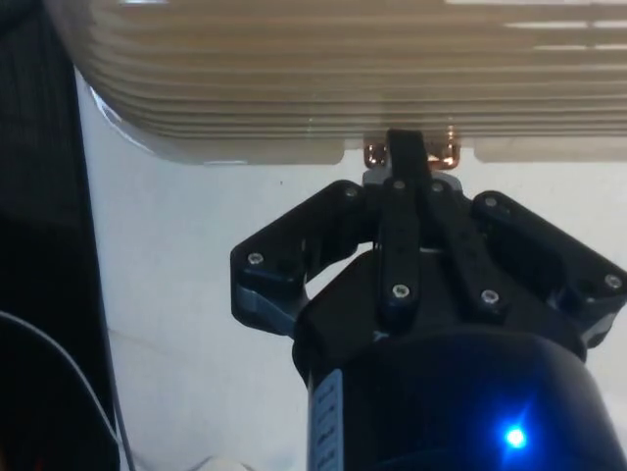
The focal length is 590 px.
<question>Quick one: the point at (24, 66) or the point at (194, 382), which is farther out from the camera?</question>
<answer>the point at (24, 66)</answer>
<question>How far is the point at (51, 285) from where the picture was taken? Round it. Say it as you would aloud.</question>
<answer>one hundred seventy-four centimetres</answer>
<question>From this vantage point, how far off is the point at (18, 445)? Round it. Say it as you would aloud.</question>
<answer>one hundred nine centimetres</answer>
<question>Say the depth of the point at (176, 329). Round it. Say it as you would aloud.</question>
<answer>sixty-nine centimetres</answer>
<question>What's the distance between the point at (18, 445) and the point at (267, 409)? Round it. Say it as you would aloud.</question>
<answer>sixty centimetres</answer>
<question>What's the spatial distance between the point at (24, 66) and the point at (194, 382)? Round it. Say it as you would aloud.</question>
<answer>ninety-seven centimetres</answer>
